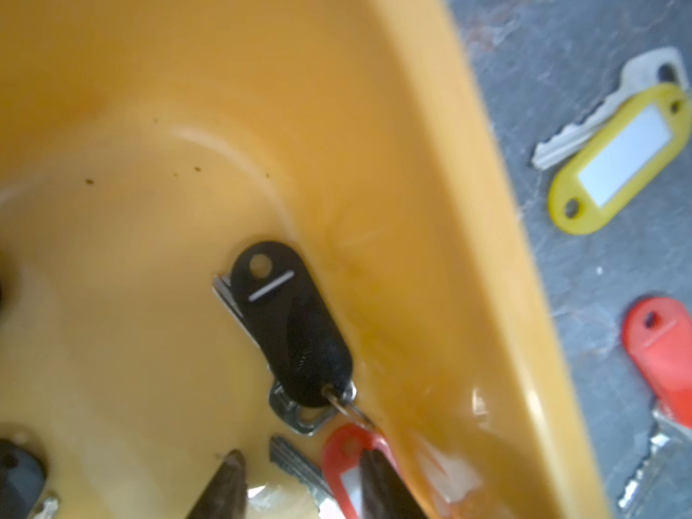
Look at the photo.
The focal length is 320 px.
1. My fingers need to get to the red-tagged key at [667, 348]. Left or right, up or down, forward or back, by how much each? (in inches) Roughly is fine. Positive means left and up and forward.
(-5, 1, 1)
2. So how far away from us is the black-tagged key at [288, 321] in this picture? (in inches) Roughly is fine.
4
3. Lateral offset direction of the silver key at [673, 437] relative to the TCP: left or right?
right
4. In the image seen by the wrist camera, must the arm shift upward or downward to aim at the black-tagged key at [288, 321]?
up
